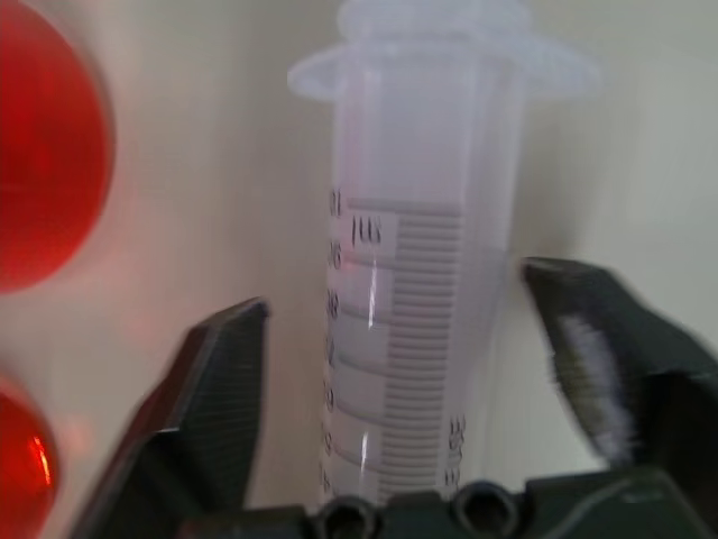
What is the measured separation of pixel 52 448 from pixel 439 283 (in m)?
0.13

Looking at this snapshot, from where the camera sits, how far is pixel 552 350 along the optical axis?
0.09m

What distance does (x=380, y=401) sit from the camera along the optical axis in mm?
86

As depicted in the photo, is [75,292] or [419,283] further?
[75,292]

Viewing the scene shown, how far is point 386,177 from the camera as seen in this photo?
8.0 cm

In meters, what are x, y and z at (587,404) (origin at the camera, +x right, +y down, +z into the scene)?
(0.041, 0.023, 0.077)

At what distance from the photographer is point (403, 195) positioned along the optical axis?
0.08 meters

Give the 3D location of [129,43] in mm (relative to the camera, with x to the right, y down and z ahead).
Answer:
(-57, -58, 112)

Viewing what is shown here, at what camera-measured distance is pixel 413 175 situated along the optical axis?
79mm

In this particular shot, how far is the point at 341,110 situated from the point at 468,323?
48 mm

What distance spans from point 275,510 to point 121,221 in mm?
88

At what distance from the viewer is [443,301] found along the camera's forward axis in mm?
81

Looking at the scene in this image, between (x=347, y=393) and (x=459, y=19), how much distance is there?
0.07 metres

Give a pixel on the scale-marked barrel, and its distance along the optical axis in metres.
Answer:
(414, 326), 0.082 metres

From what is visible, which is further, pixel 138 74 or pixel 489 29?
pixel 138 74

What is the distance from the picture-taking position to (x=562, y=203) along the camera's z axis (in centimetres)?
9.9

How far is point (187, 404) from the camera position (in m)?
0.07
